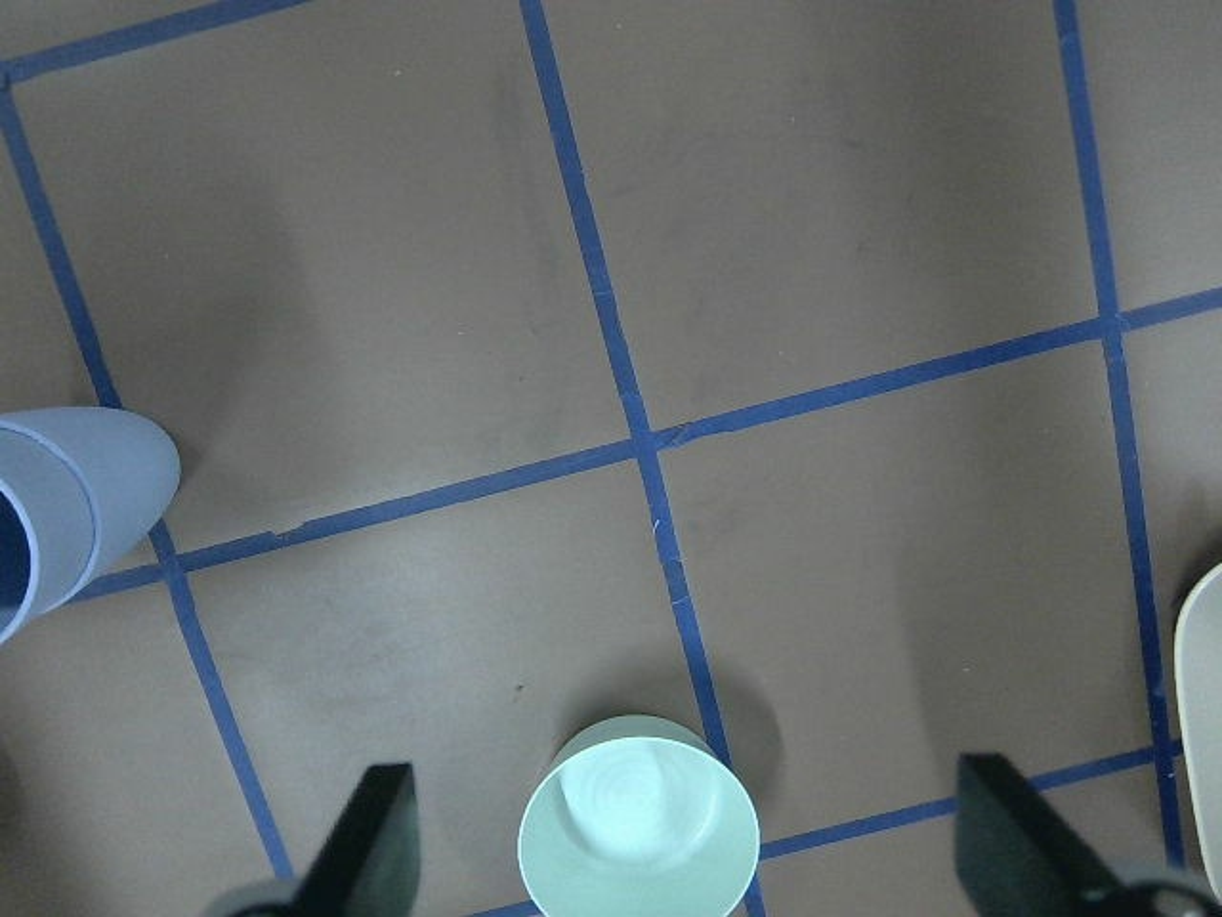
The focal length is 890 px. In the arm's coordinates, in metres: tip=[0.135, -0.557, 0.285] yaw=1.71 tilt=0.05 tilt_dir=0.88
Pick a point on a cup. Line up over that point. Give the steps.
Cup: pixel (638, 822)
Going straight down, the gripper lands at: (624, 497)
Error right in the image ≈ 0.004 m
Error up in the image ≈ -0.181 m
Image right, in the arm's axes = (cos(yaw), sin(yaw)) = (cos(1.71), sin(1.71)) = (-0.139, 0.990)
Image up, in the arm's axes = (-sin(yaw), cos(yaw)) = (-0.990, -0.139)
Move = error right * image right + error up * image up = 0.004 * (-0.139, 0.990) + (-0.181) * (-0.990, -0.139) = (0.179, 0.029) m
Target = tip + move = (0.135, -0.557) + (0.179, 0.029) = (0.314, -0.528) m
Distance to move = sqrt(0.179^2 + 0.029^2) = 0.181 m
Lined up before the move (within 0.02 m)? 0.181 >= 0.02, so no
